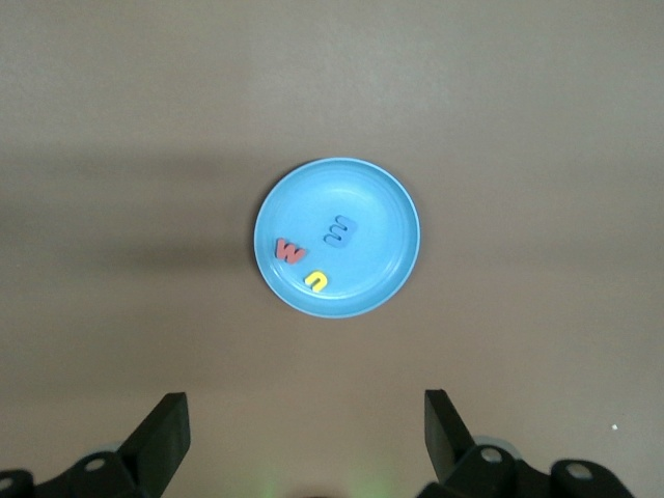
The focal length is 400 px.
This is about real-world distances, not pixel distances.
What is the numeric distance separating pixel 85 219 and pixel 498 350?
566mm

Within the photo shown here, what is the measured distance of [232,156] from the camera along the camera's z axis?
0.453 metres

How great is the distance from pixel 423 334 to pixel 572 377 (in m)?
0.259

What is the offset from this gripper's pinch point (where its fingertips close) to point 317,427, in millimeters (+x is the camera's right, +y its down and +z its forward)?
(-13, 201, 424)

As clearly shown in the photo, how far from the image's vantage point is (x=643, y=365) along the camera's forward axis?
2.028 ft

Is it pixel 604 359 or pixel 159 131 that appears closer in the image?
pixel 159 131

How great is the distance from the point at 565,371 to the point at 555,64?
43.6 cm

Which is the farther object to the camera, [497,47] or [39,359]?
[39,359]

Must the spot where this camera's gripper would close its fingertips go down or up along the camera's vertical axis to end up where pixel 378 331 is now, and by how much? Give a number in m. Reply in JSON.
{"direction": "down", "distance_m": 0.050}

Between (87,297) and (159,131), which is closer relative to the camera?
(159,131)

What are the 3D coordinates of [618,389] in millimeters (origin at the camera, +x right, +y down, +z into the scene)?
(450, 220, 628)

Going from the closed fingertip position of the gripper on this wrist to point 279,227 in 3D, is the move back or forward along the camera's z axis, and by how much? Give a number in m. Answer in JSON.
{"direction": "forward", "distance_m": 0.315}

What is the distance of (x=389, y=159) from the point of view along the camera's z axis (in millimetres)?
474

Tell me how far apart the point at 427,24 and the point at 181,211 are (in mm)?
346

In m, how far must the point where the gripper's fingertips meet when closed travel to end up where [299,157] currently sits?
0.343

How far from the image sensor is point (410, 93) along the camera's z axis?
45.4cm

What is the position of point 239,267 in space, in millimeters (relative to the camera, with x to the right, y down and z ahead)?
(-117, 20, 496)

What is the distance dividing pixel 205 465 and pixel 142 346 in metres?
0.215

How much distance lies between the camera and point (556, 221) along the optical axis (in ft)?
1.717

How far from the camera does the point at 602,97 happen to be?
47.8cm

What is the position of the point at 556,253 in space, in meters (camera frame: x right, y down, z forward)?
(0.300, 0.004, 0.539)

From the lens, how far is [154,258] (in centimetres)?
48.0

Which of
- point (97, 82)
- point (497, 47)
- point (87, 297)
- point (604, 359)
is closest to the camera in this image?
point (97, 82)

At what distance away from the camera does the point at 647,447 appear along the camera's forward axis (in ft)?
2.223

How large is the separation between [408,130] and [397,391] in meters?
0.364

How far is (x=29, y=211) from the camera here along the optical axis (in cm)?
44.7

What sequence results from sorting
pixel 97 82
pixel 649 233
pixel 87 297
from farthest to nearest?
pixel 649 233 > pixel 87 297 > pixel 97 82
